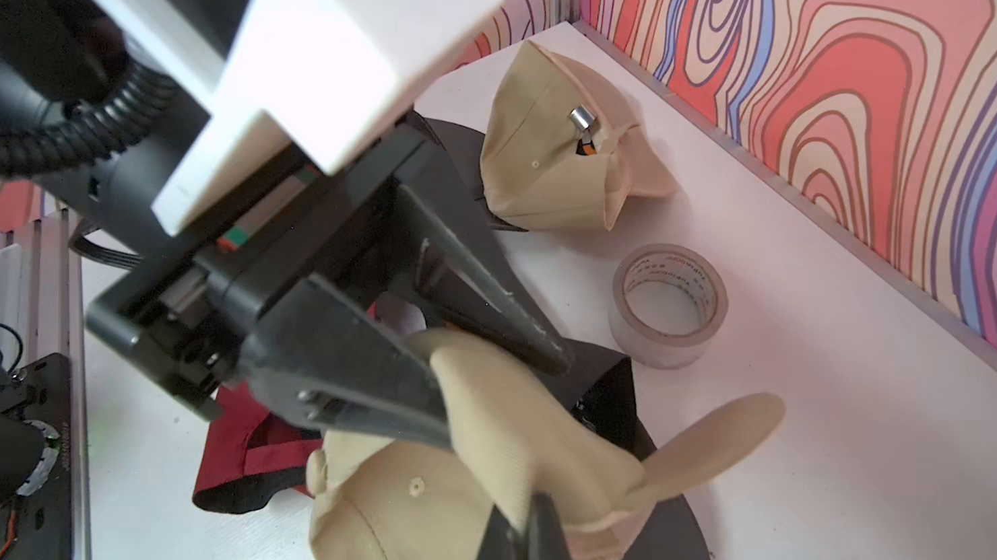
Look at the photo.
Suppose the planner mirrors the frame horizontally. Which side, right or left, holds the tape roll?
Answer:
Left
If the gripper and the tape roll were listed in the camera's left-to-right order, would the tape roll come last?
Answer:
Yes
If this photo were turned upside down, which would then appear lower in it: the tape roll or the cap at 560,172?
Answer:
The cap
